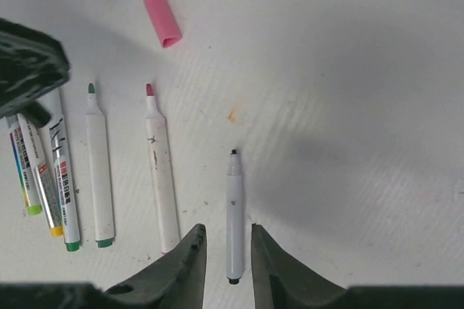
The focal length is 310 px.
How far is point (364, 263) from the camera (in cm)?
17.9
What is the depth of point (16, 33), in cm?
10.6
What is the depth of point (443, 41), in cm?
14.6
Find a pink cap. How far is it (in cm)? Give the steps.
Location: (168, 40)
Edges: (153, 24), (173, 16)
Span in pixels = √((173 − 153)² + (24 − 16)²) = 22 px
True span ≈ 1.2 cm
Depth = focal length × true span / span in pixels = 310 × 1.2 / 22 = 16.9 cm
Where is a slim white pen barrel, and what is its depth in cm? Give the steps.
Location: (95, 120)
Edges: (93, 94), (105, 239)
Span in pixels = √((105 − 93)² + (239 − 94)²) = 145 px
True span ≈ 9.9 cm
Depth = focal length × true span / span in pixels = 310 × 9.9 / 145 = 21.2 cm
